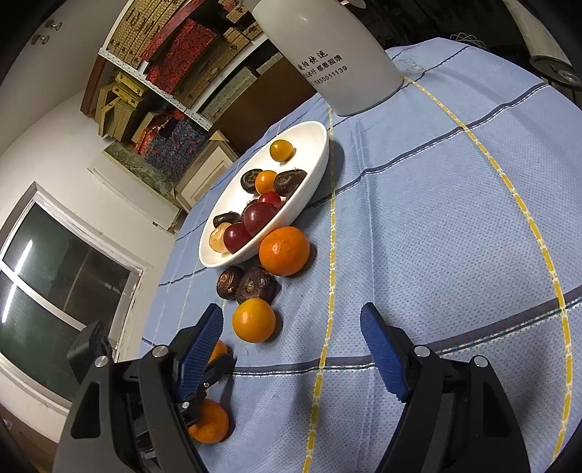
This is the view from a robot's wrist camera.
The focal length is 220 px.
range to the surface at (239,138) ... 113.5 cm.
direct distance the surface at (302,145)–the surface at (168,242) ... 143.1 cm.
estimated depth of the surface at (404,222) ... 14.9 cm.
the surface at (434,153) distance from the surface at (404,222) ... 7.6 cm.
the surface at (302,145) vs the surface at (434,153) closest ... The surface at (434,153).
